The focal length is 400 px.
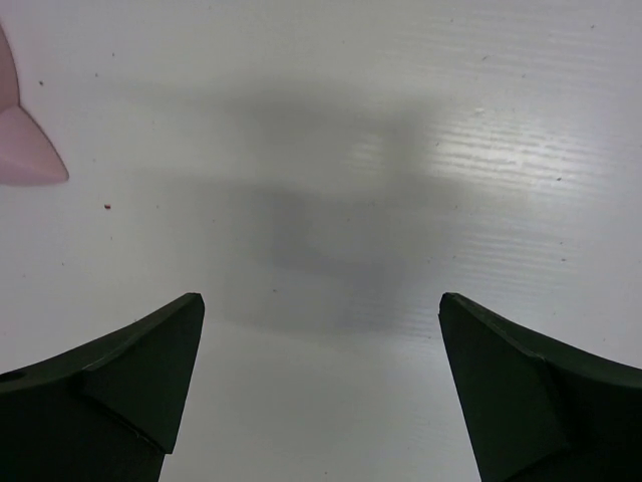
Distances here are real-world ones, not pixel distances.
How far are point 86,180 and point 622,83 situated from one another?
30.7 cm

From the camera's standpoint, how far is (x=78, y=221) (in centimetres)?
26.2

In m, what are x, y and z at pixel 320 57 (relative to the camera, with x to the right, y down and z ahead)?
(-0.004, -0.100, 0.209)

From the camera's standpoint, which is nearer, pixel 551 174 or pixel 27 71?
pixel 551 174

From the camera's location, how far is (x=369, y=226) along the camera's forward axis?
22.7cm

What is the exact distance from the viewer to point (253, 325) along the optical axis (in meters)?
0.256

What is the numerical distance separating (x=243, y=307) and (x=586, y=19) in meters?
0.240

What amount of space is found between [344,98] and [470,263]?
0.114 m

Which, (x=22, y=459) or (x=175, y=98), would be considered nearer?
(x=22, y=459)

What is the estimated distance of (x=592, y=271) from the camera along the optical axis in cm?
21.0

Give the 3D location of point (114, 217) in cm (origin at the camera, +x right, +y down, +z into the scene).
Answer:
(-13.9, -1.9, 25.6)

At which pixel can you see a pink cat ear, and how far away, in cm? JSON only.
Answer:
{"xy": [25, 150], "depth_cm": 25.5}

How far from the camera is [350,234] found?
230mm

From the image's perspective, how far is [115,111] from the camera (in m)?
0.238

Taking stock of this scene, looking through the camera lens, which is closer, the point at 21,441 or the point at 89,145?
the point at 21,441

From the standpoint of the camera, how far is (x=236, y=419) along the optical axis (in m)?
0.277

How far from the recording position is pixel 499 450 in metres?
0.100

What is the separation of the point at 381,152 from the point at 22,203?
24.4 centimetres
